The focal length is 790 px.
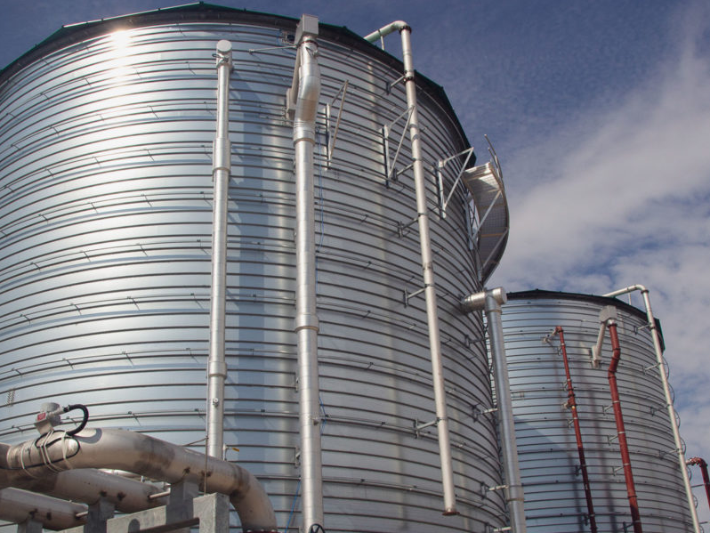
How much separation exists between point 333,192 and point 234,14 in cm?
560

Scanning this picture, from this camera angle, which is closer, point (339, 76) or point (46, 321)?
point (46, 321)

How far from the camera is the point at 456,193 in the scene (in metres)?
23.8

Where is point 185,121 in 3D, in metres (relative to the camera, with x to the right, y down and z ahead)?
(-4.07, -3.48, 18.83)

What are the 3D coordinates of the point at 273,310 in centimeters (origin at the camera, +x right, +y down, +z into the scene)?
(-176, 96, 1702)

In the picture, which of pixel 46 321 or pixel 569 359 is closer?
pixel 46 321

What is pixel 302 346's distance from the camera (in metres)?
16.1

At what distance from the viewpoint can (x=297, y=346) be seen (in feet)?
54.5

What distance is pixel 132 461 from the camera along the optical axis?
9965 mm

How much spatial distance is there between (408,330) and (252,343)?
4.05m

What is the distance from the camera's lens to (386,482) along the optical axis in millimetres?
16431

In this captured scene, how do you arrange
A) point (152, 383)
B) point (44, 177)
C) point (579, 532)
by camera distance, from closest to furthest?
point (152, 383), point (44, 177), point (579, 532)

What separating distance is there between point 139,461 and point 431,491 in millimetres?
8720

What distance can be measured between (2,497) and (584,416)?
82.9 feet

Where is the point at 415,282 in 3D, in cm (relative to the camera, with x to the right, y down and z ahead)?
(148, 39, 1949)

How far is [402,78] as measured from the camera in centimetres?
2191

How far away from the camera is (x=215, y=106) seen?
62.6ft

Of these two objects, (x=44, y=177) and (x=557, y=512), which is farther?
(x=557, y=512)

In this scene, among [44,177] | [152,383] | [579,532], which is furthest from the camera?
[579,532]

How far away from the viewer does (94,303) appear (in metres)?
16.8

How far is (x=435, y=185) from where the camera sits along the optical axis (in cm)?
2220

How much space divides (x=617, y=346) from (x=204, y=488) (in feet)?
77.5

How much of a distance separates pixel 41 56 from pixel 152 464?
15.1 meters
